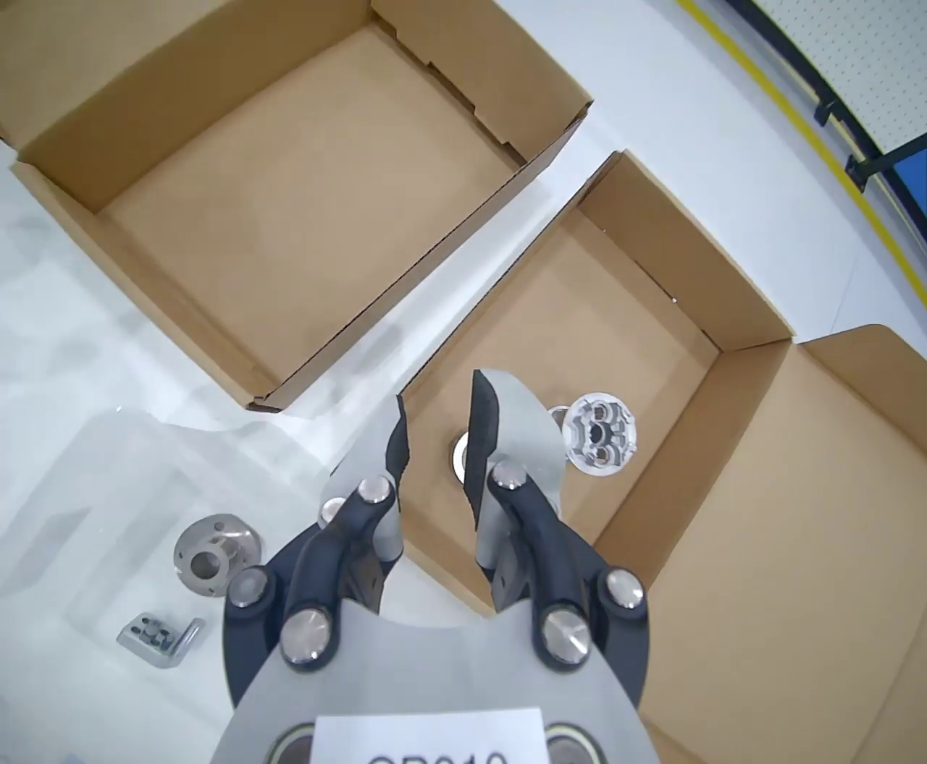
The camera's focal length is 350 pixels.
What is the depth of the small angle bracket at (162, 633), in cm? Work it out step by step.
Real span ≈ 4.1 cm
Edges: (137, 617), (188, 650)
Apparent span = √((188 − 137)² + (650 − 617)²) = 61 px
Depth = focal length × real span / apparent span = 350 × 4.1 / 61 = 23.5 cm
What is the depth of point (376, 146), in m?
0.287
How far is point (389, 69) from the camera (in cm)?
29.4
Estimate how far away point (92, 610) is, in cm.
22.5
